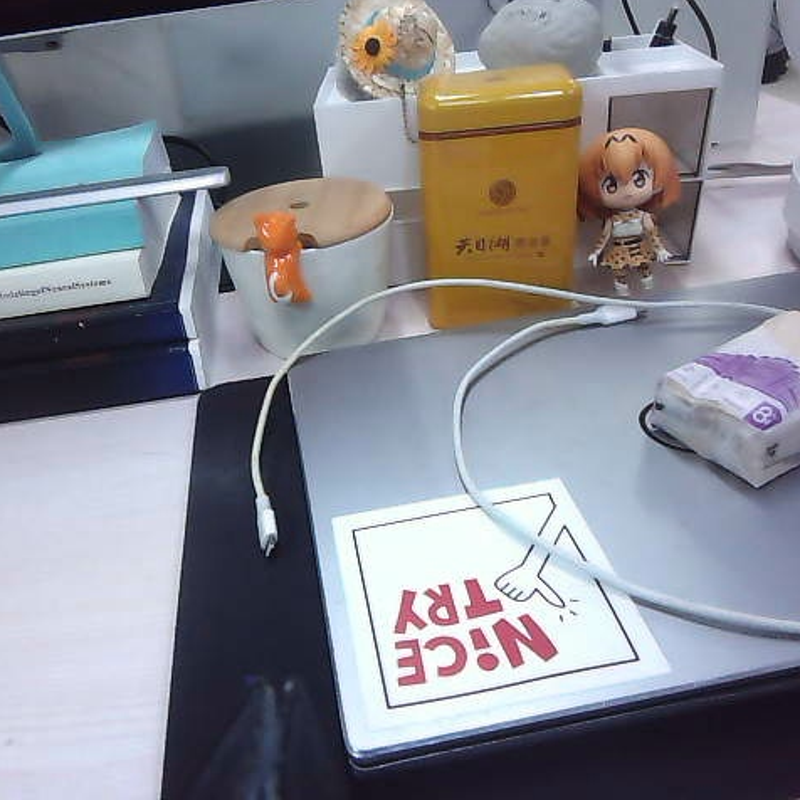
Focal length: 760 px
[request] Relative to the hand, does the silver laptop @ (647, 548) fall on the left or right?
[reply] right
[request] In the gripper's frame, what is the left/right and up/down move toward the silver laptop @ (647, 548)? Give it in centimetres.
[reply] right by 11 centimetres, then down by 10 centimetres
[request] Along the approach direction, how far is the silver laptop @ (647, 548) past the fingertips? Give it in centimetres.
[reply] 14 centimetres
